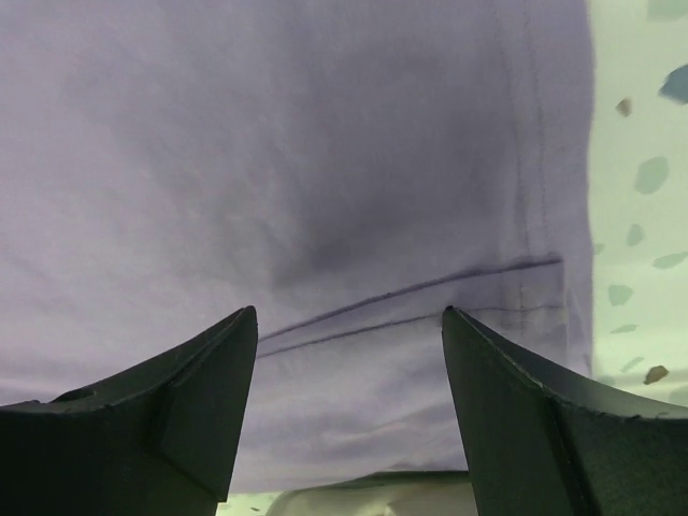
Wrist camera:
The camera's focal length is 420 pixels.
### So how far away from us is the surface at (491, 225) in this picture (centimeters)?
The surface at (491, 225) sits about 14.0 centimeters away.

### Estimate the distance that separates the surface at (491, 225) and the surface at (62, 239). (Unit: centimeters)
Best guess: 15.0 centimeters.

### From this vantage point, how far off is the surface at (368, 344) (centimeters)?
The depth is 17.4 centimeters.

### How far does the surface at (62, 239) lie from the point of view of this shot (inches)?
5.9 inches.

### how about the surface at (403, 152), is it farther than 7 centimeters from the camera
yes

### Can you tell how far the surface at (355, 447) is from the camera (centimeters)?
21.8 centimeters.

